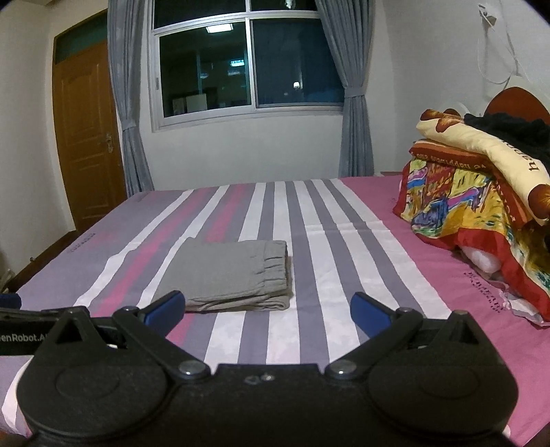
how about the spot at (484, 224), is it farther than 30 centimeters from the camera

yes

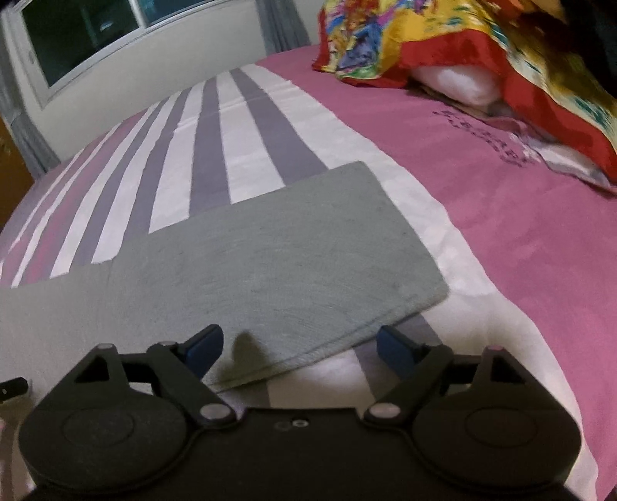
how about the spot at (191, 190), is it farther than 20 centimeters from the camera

yes

